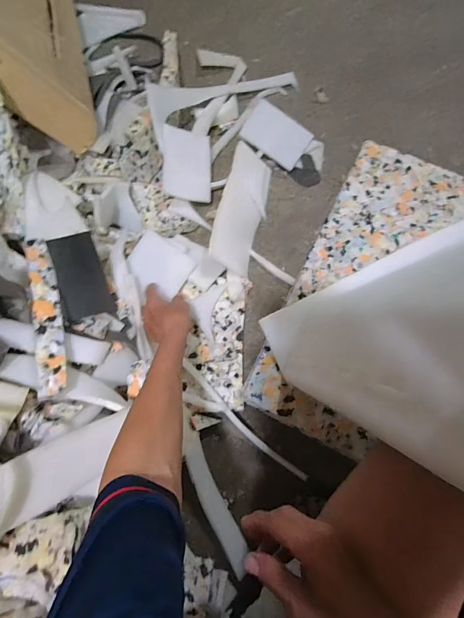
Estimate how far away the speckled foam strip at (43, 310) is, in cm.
49.6
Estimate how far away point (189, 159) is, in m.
0.713
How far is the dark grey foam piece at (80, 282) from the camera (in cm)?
55.0
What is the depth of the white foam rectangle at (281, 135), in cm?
78.4
